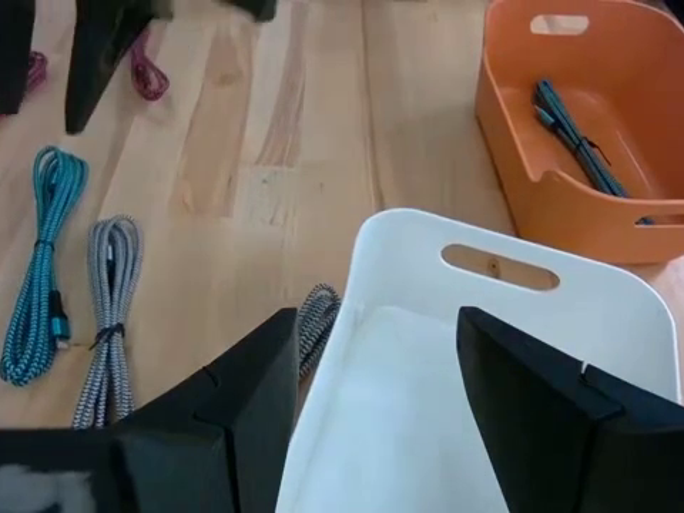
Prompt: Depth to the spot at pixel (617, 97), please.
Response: 15 inches

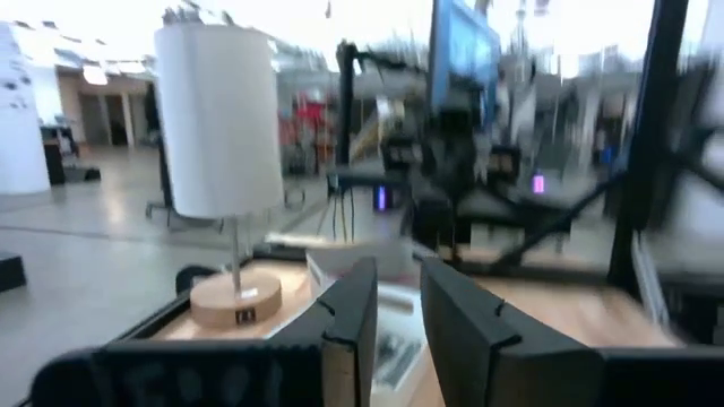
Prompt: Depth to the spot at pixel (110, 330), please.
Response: 80 inches

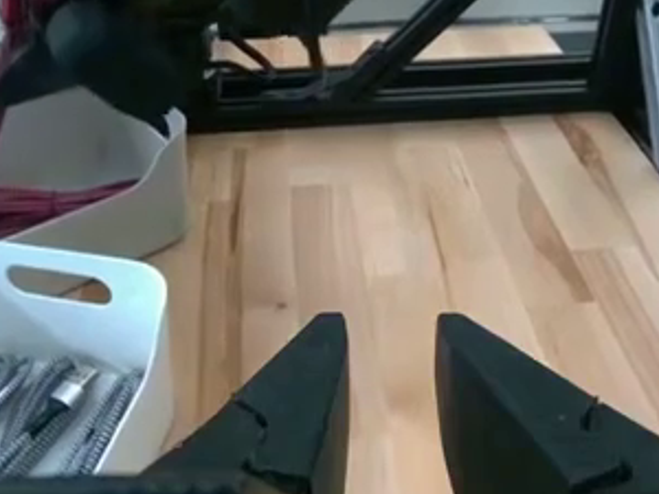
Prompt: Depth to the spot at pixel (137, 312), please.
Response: 14 inches

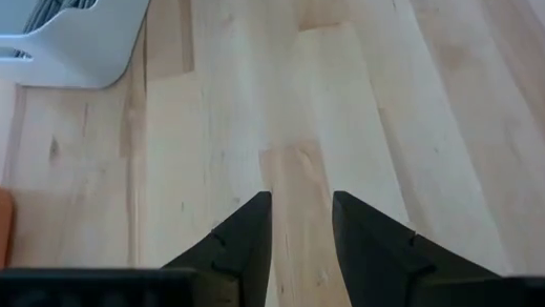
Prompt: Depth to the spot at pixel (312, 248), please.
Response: 8 inches

